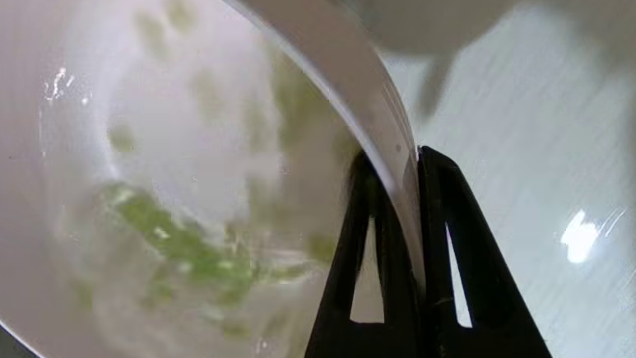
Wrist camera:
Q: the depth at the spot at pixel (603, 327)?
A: ~292 millimeters
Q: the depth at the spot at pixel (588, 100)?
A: ~269 millimeters
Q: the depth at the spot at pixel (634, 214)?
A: ~275 millimeters
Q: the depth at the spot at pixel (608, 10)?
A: ~255 millimeters
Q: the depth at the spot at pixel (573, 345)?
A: ~299 millimeters
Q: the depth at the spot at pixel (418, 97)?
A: ~302 millimeters
